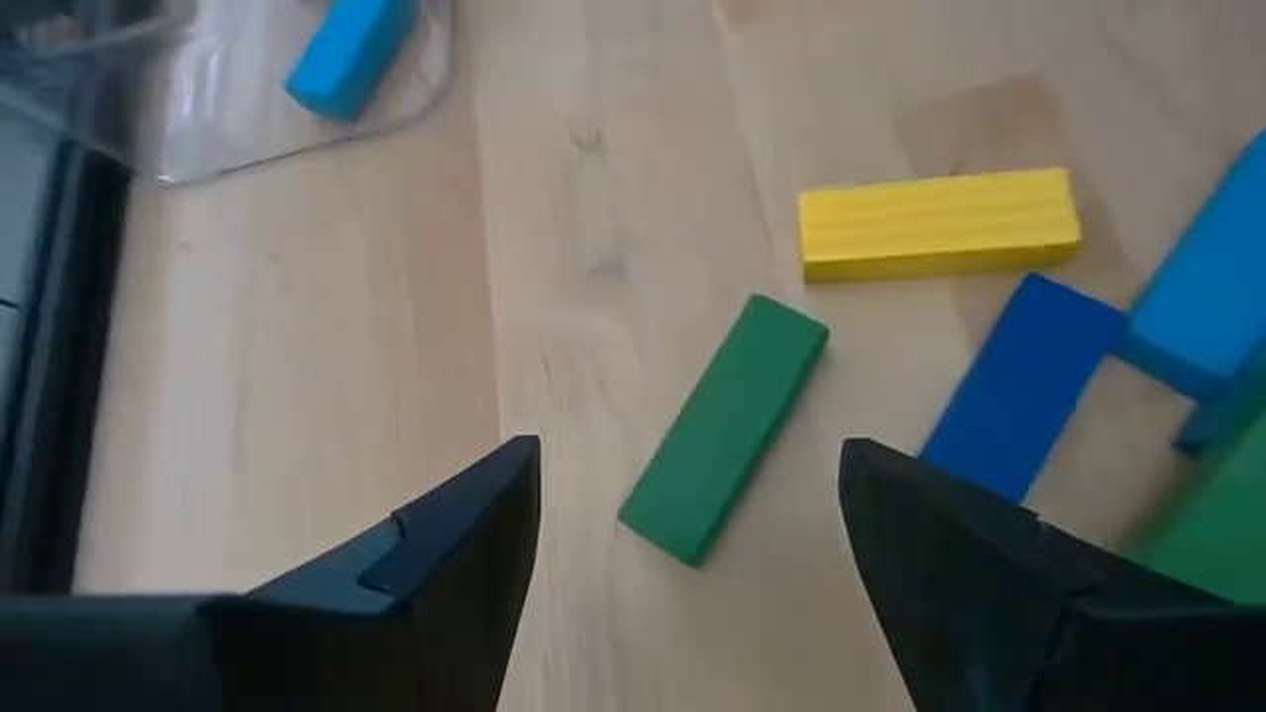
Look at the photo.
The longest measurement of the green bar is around 74 millimetres.
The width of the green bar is 25 millimetres.
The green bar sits 172 millimetres from the camera.
